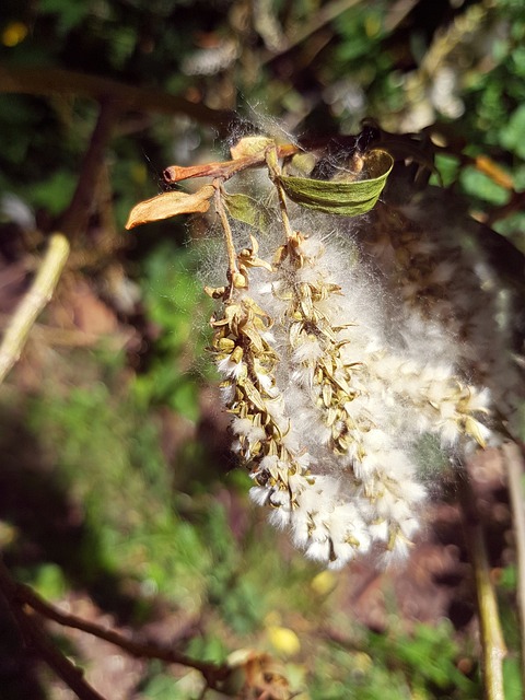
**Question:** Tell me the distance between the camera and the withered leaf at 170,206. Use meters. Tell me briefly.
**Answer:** It's 0.154 meters away.

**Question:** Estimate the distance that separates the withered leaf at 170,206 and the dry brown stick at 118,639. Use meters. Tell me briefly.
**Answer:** About 0.100 meters, straight-line.

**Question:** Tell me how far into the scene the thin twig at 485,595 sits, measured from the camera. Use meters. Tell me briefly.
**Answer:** About 0.226 meters.

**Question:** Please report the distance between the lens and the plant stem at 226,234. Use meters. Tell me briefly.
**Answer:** Approximately 0.157 meters.

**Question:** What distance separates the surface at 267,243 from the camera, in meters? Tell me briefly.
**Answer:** Looks like 0.179 meters.

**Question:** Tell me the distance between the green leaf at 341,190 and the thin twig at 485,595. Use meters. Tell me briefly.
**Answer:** Best guess: 0.114 meters.

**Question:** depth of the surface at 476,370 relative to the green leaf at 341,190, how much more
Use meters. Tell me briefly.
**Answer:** Roughly 0.035 meters farther from the camera.

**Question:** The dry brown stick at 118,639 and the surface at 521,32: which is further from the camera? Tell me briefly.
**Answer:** That's the surface at 521,32.

